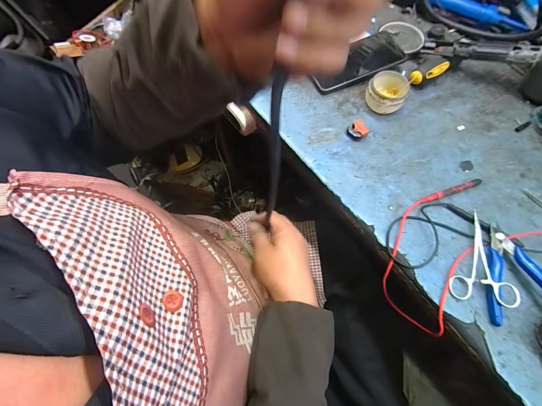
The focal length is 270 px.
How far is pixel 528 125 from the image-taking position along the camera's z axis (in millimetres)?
440

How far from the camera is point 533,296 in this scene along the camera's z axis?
334 millimetres

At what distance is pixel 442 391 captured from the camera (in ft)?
2.358

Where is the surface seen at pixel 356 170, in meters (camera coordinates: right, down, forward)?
(0.128, -0.049, 0.406)

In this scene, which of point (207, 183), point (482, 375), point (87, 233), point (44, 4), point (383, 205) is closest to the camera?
point (87, 233)

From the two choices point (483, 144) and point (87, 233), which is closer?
point (87, 233)

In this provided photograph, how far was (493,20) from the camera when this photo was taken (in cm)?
50.4

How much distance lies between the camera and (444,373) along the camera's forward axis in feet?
2.392

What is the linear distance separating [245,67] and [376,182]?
10.73 inches

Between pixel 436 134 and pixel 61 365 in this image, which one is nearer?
pixel 61 365

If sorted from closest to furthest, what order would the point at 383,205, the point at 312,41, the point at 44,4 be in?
the point at 312,41 → the point at 383,205 → the point at 44,4

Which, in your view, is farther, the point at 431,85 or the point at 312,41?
the point at 431,85

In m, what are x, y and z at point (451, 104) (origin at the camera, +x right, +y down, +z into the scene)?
(0.307, -0.167, 0.462)

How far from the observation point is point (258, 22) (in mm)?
173

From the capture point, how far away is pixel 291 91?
0.468 metres

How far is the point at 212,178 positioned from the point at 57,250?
102.8 centimetres

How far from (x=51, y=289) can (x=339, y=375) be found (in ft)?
1.511

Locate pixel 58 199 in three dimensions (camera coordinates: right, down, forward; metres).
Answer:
(-0.149, -0.003, 0.191)

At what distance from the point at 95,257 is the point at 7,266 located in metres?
0.042

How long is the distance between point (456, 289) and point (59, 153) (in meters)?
0.444

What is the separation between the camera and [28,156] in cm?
19.3

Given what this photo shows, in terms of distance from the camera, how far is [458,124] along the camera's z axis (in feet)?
1.458

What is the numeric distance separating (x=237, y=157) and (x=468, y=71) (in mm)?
870
